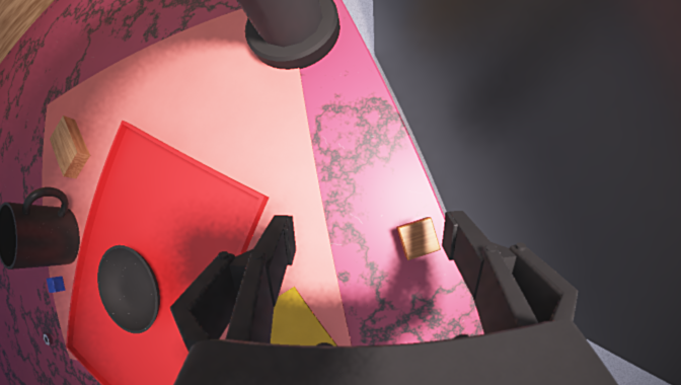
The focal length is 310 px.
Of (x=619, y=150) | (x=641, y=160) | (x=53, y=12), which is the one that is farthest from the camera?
(x=53, y=12)

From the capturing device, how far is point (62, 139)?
27.7 cm

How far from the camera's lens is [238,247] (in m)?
0.25

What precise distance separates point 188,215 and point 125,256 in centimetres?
9.1

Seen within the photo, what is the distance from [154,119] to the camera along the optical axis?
28.3cm

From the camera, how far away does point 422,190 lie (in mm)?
250

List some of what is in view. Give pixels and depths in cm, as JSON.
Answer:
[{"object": "block", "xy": [419, 238], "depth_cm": 22.2}, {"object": "nut", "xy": [48, 338], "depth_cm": 28.0}, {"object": "mug", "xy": [36, 232], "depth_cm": 22.2}, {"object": "bowl", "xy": [128, 289], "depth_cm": 26.5}, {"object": "tray", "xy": [176, 244], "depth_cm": 26.6}]

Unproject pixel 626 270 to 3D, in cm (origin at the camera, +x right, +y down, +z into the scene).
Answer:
(33.5, 9.8, 25.2)

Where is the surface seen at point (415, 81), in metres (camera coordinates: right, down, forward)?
(0.214, -0.314, 0.833)

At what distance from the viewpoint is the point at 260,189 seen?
0.26m

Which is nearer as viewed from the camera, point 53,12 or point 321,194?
point 321,194

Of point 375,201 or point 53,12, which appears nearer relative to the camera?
point 375,201

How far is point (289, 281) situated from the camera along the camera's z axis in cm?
25.4

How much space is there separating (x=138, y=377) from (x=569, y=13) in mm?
594

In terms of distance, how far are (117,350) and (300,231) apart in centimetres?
27.2

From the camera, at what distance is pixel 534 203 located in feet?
1.47

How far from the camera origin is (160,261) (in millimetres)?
266

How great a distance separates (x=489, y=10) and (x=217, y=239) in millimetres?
431
